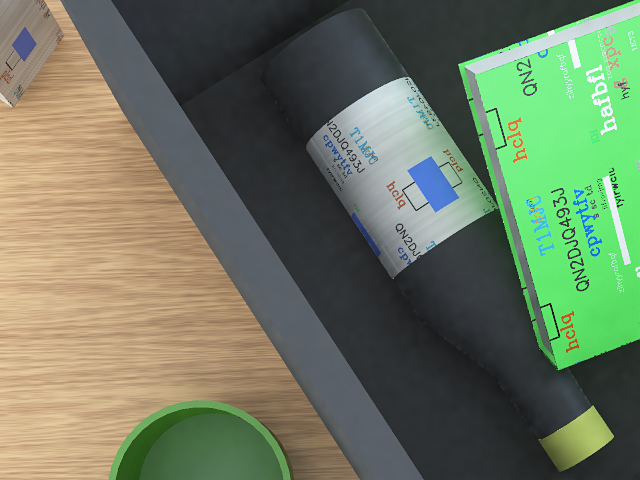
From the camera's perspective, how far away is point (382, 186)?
0.640 m

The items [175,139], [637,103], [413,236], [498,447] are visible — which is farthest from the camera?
[498,447]

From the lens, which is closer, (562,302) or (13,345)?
(562,302)

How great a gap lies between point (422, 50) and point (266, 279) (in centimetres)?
26.9

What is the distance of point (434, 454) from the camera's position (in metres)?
0.678

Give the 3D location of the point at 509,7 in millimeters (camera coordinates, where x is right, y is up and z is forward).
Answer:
(96, 117, 712)

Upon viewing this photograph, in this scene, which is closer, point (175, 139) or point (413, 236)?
point (175, 139)

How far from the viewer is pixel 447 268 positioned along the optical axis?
0.633m

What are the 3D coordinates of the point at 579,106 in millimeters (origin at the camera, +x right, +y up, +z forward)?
(107, 55, 582)

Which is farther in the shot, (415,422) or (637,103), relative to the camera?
(415,422)

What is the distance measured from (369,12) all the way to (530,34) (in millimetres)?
82

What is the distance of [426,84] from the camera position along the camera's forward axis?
2.316 ft

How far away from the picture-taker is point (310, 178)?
27.49 inches

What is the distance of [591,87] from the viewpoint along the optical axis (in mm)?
581

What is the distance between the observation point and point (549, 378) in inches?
25.15

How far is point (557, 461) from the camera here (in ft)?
2.108

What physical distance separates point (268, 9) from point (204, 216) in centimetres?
19.9

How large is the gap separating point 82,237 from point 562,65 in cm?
25.8

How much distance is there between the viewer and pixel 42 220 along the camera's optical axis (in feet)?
2.293

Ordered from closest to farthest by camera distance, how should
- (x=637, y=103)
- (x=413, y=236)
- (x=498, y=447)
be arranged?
(x=637, y=103) → (x=413, y=236) → (x=498, y=447)

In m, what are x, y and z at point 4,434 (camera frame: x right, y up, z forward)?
(-0.153, -0.094, 0.683)

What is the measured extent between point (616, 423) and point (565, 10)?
20.8cm

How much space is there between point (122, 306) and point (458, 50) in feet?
0.691
